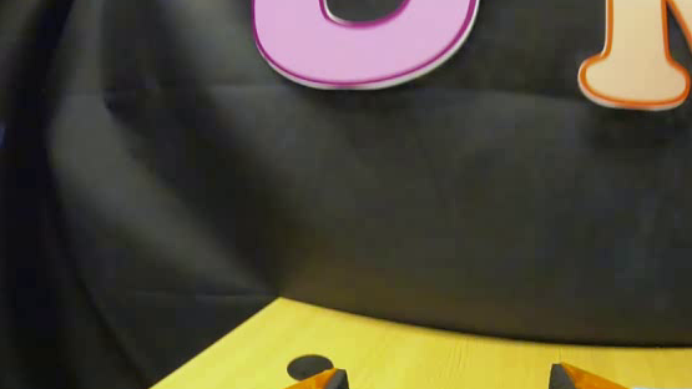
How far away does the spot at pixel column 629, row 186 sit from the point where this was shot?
30.0 cm
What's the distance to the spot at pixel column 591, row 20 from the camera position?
27.3 cm
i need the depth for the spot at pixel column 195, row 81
46.9 cm
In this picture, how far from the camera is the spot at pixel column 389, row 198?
41.1 cm
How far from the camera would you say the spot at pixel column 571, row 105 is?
30.3 cm
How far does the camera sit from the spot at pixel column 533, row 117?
32.3 cm
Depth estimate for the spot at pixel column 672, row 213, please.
28.5 cm
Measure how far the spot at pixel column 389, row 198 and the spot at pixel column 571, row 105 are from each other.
20.9 cm
